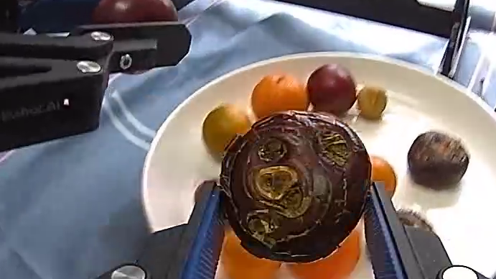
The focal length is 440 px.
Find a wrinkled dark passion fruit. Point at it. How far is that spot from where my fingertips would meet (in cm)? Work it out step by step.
Where the fingertips would meet: pixel (299, 204), depth ≈ 12.9 cm
Wrinkled dark passion fruit: pixel (294, 177), depth ≈ 11.0 cm
Forward = object depth - fingertip depth = 11.0 - 12.9 = -1.9 cm
Right of the fingertips ≈ -0.1 cm
Down from the fingertips ≈ -1.2 cm
Total distance = √(forward² + right² + down²) = √((-1.9)² + (-0.1)² + (-1.2)²) = 2.2 cm
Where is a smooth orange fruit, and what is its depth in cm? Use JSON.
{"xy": [330, 272], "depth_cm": 21.9}
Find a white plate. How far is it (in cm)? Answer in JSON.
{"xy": [478, 220], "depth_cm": 25.9}
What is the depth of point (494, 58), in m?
0.45
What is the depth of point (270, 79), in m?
0.34
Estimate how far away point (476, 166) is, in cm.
29.7
